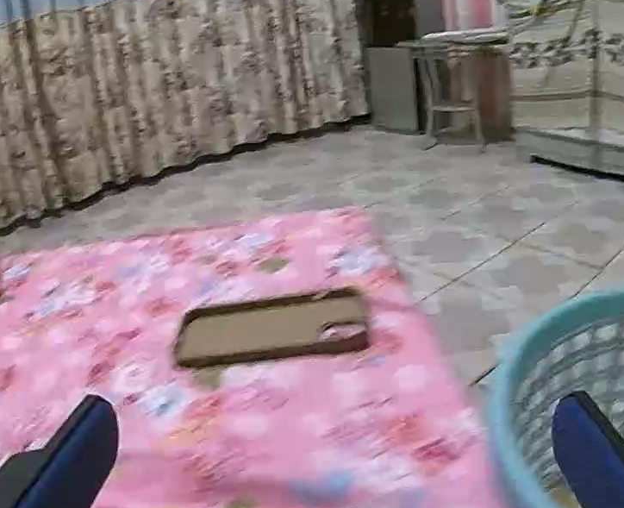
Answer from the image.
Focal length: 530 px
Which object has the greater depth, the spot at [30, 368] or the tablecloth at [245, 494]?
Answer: That's the spot at [30, 368].
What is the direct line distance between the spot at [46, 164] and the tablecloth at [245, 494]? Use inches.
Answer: 94.1 inches
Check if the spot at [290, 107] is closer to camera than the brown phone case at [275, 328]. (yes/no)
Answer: No.
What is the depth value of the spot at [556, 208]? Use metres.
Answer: I'd estimate 1.719 metres.
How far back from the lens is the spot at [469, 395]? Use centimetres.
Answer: Its depth is about 30.8 centimetres.
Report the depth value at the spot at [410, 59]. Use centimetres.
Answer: It's about 271.6 centimetres away.
